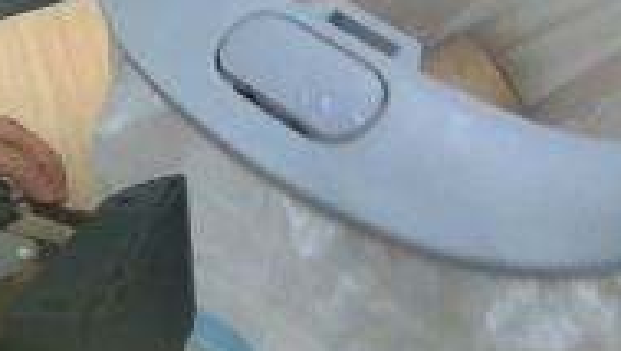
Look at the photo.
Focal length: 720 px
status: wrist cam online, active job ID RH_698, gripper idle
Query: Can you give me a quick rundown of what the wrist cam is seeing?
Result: A curved grey-blue plastic rim with an oval button-like piece runs across the top, with crinkled translucent plastic around it. A dark angular gripper part is at the lower left, with someone's fingers just behind it. There's a light wood-look surface at the upper left and a bit of blue near the bottom.
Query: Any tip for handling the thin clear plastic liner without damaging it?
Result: Grip it gently and avoid dragging it over sharp edges, since thin plastic tears easily.
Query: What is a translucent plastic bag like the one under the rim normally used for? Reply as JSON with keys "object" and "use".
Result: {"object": "translucent plastic bag", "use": "lining a bin to hold trash"}
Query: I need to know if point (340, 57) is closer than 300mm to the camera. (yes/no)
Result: yes
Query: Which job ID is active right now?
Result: The active job ID is RH_698.
